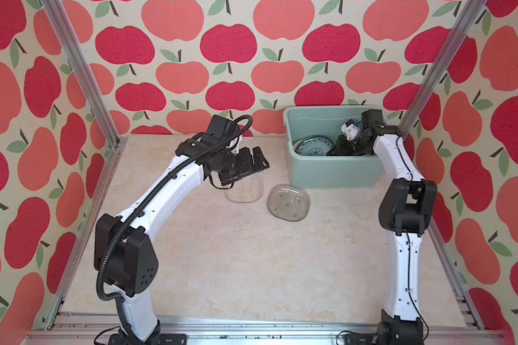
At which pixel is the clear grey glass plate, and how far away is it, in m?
(286, 202), 1.047 m
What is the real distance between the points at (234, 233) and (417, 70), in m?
0.843
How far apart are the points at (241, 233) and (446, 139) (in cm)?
74.5
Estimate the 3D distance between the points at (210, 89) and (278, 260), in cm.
64.6
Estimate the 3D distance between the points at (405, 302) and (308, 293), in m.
0.257
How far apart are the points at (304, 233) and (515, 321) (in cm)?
55.2
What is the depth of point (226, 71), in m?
1.049
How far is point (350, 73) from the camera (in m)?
1.050
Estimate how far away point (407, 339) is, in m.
0.668
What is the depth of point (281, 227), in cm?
98.4
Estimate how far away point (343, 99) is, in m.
1.139
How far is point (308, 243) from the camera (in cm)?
94.6
